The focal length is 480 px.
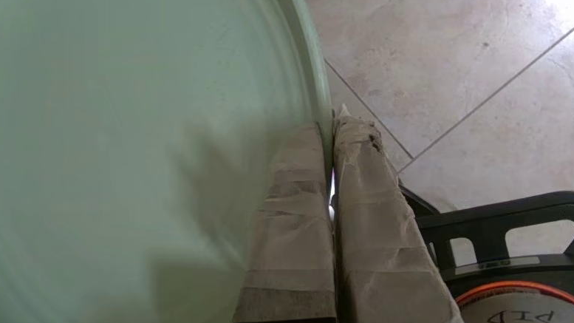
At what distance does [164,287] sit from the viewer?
198mm

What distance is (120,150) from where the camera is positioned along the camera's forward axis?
0.651 ft

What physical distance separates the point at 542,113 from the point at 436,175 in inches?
6.27

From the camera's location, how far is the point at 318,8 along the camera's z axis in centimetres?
69.7

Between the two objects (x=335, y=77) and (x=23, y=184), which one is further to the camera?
(x=335, y=77)

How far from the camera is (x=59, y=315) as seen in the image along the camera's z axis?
205 mm

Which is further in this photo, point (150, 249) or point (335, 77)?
point (335, 77)

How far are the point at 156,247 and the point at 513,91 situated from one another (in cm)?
57.6

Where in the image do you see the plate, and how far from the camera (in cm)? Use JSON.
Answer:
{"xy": [94, 149], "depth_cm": 20.2}

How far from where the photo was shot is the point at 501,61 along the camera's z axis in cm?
62.9

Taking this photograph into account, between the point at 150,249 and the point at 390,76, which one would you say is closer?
the point at 150,249

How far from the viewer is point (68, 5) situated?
0.614 ft

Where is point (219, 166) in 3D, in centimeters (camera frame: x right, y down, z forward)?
(-2.6, 0.2, 18.2)

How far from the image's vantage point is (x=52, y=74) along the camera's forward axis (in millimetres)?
198

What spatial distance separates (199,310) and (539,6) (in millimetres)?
604

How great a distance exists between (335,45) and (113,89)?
1.776 ft

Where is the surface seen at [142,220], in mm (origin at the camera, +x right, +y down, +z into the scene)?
(-60, 25, 200)

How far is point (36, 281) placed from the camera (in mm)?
207
